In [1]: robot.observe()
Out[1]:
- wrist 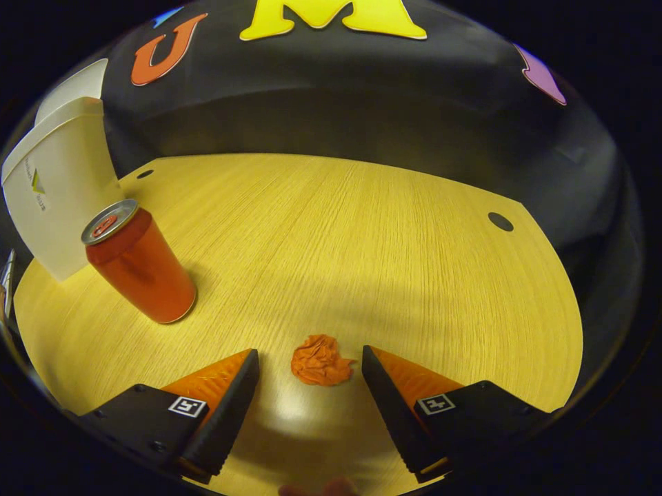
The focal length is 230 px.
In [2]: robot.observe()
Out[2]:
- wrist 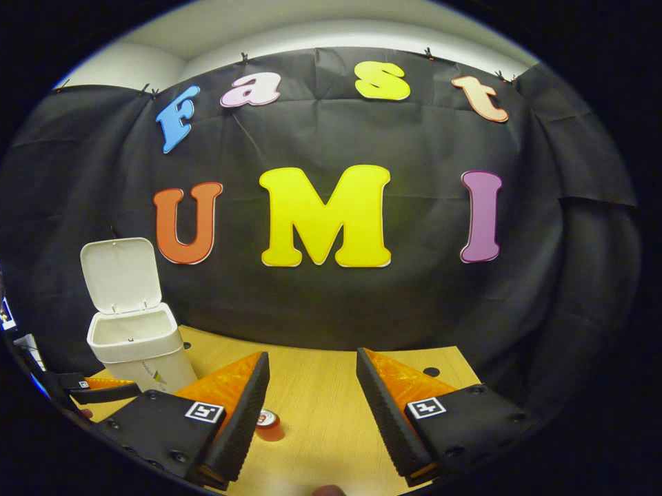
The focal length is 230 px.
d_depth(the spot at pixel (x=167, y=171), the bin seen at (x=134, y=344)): 14.6 inches.
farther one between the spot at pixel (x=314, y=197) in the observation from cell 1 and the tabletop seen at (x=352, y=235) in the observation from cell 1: The spot at pixel (x=314, y=197) in the observation from cell 1.
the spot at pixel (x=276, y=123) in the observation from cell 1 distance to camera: 15.7 inches.
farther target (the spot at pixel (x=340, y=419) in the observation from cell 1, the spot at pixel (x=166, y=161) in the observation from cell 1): The spot at pixel (x=166, y=161) in the observation from cell 1.
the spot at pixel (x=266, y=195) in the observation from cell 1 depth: 12.5 inches.
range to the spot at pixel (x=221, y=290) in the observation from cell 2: 25.2 inches.
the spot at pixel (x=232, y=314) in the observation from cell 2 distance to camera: 26.0 inches.
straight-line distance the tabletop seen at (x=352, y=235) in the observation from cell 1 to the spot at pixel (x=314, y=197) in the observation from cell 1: 4.1 inches.
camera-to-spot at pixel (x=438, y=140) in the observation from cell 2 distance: 21.4 inches.
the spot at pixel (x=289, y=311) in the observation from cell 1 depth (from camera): 7.0 inches.
